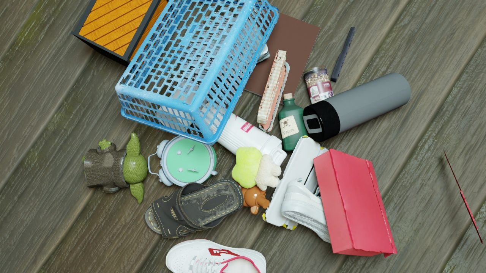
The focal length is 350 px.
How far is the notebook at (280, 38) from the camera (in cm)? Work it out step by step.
Edges: (291, 16), (260, 96)
True size across the view ≈ 21.0 cm
Size in pixels = √((291 - 260)² + (96 - 16)²) = 86 px
Distance = focal length · true size / size in pixels = 350 · 21.0 / 86 = 85.5 cm
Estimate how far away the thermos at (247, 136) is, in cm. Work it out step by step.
Edges: (223, 128), (283, 160)
True size across the view ≈ 15.8 cm
Size in pixels = √((283 - 223)² + (160 - 128)²) = 68 px
Distance = focal length · true size / size in pixels = 350 · 15.8 / 68 = 81.3 cm
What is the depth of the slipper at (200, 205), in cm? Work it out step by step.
Edges: (146, 222), (242, 193)
True size across the view ≈ 22.5 cm
Size in pixels = √((242 - 146)² + (222 - 193)²) = 100 px
Distance = focal length · true size / size in pixels = 350 · 22.5 / 100 = 78.8 cm
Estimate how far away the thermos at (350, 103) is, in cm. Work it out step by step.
Edges: (305, 127), (409, 85)
True size across the view ≈ 25.0 cm
Size in pixels = √((409 - 305)² + (127 - 85)²) = 112 px
Distance = focal length · true size / size in pixels = 350 · 25.0 / 112 = 78.1 cm
